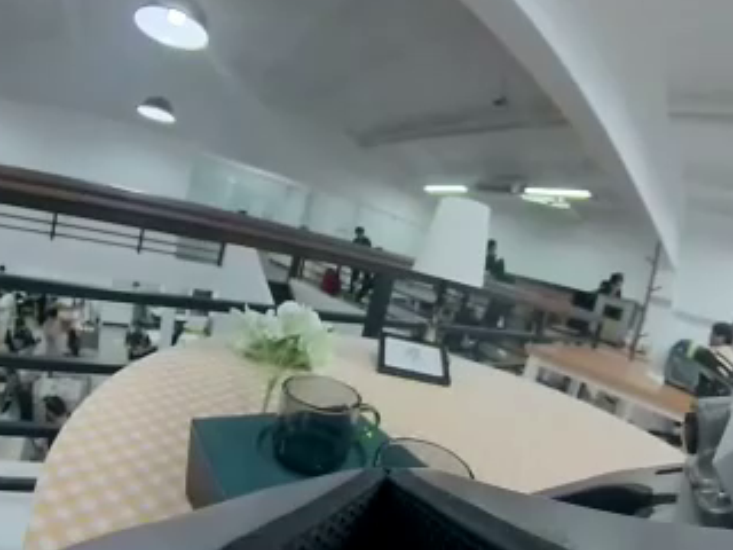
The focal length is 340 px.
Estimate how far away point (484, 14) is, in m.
1.189
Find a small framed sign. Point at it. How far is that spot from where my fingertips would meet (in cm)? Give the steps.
Where the fingertips would meet: pixel (397, 454), depth: about 11.0 cm
Small framed sign: pixel (422, 360), depth: about 67.1 cm
Forward = object depth - fingertip depth = 67.1 - 11.0 = 56.1 cm
Right of the fingertips: about 8.8 cm
Down from the fingertips: about 7.4 cm
Straight-line distance = sqrt(forward^2 + right^2 + down^2) = sqrt(56.1^2 + 8.8^2 + 7.4^2) = 57.3 cm
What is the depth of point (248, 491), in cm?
17.1
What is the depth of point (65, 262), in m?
3.661
